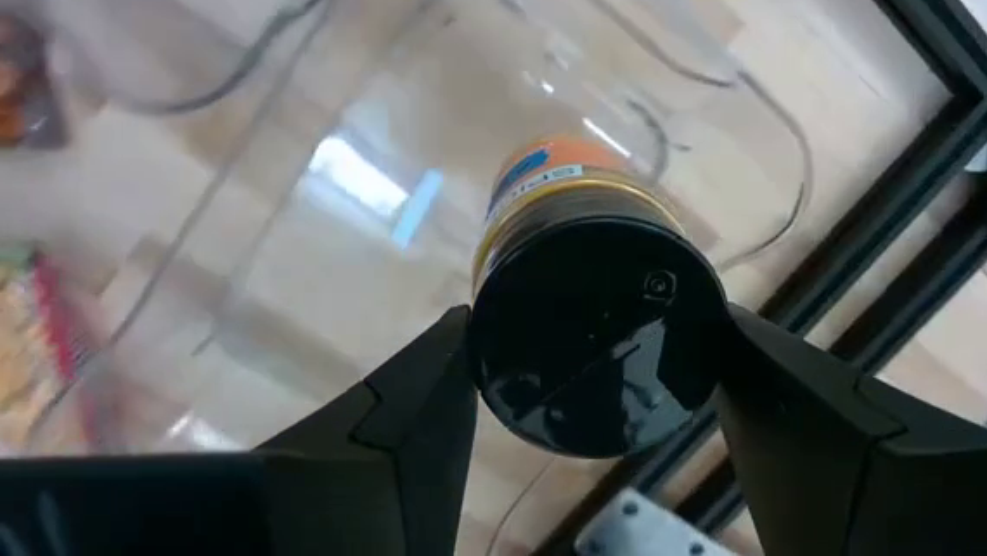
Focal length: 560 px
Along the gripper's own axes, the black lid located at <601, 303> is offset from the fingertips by 0.2 cm left, 1.3 cm up and 1.1 cm back.
